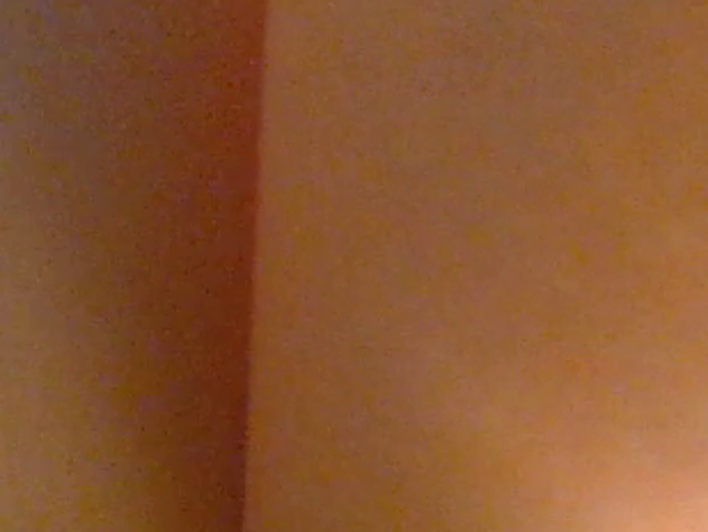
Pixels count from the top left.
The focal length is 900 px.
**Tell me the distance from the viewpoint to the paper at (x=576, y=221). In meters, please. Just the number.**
0.082

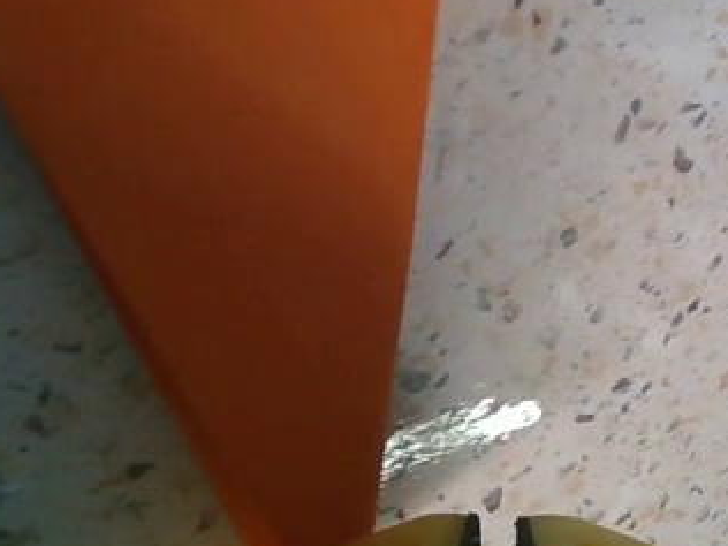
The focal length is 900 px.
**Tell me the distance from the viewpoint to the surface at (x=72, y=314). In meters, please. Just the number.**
0.072

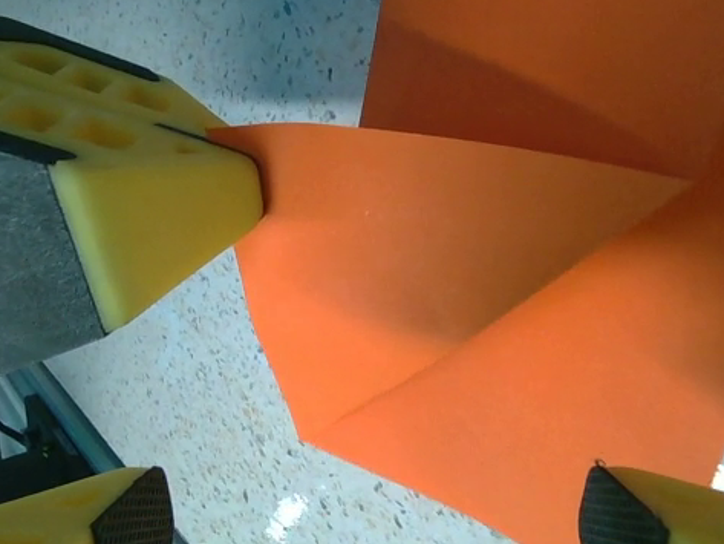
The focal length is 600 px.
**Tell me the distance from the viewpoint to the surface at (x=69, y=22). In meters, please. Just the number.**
0.334

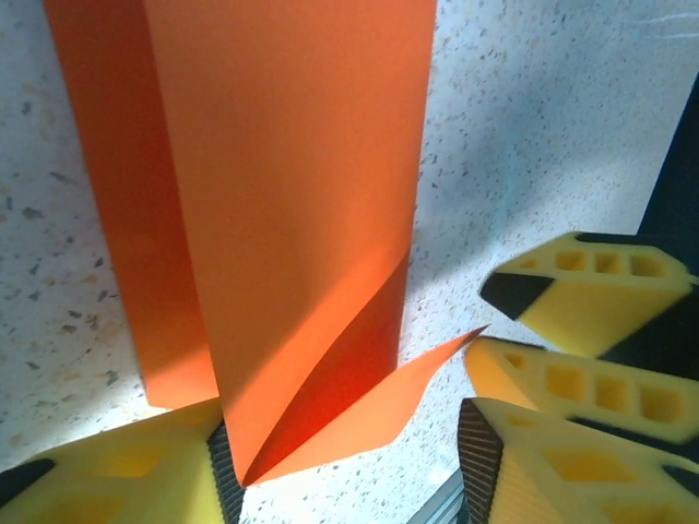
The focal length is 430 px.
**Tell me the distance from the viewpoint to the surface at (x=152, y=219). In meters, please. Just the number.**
0.085

